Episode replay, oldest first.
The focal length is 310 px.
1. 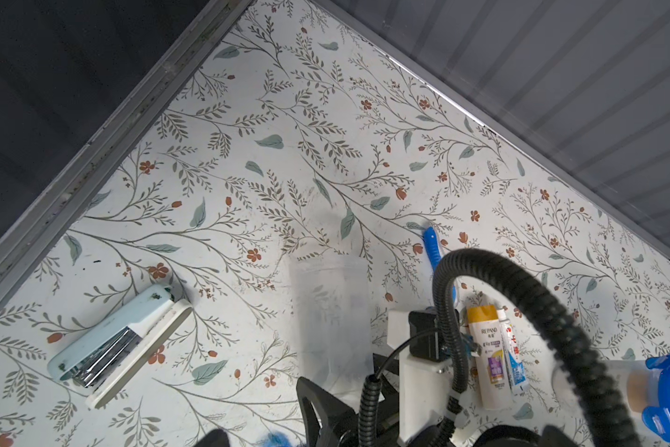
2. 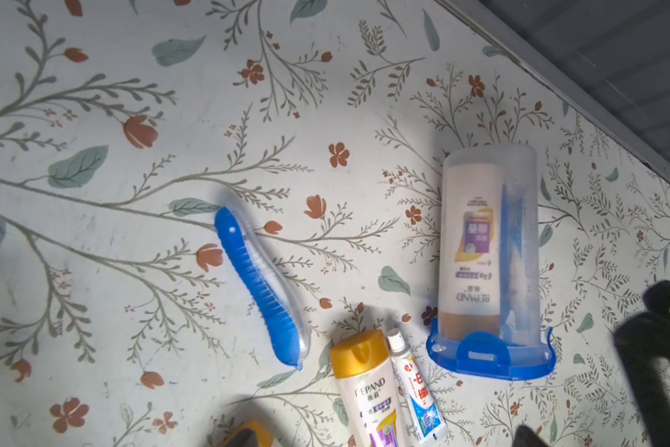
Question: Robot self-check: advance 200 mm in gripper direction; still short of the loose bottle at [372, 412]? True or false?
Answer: False

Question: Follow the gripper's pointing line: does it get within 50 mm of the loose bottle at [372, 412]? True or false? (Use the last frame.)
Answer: False

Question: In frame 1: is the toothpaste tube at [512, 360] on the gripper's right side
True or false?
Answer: True

